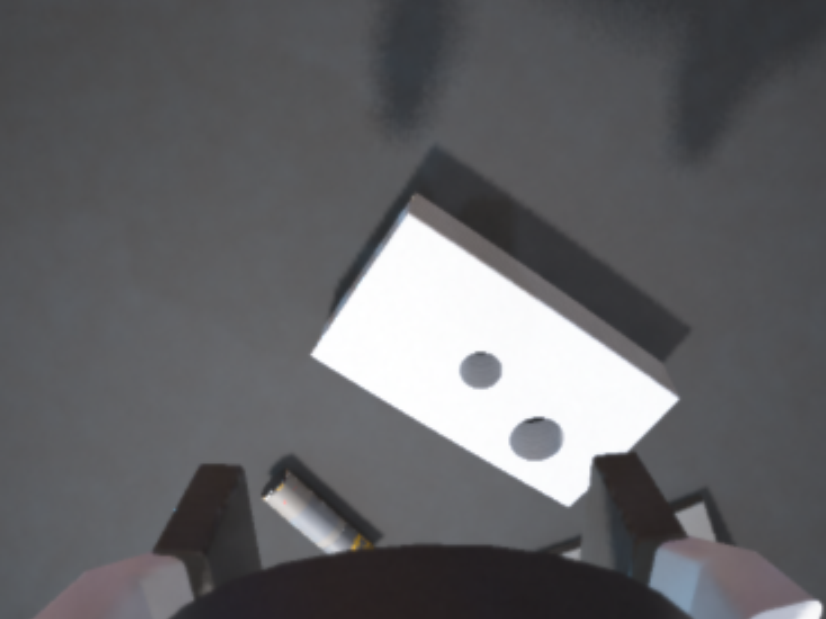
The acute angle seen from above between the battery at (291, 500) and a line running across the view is 49°.
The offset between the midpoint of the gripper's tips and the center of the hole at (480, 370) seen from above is 1.4 cm.
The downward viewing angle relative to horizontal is 64°.
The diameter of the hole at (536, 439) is 1.8 cm.
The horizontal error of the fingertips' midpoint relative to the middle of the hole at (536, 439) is 4.4 cm.
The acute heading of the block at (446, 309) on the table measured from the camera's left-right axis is 33°.
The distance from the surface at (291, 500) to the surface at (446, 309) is 10.0 cm.
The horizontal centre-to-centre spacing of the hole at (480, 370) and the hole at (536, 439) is 3.0 cm.
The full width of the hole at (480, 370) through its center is 1.3 cm.
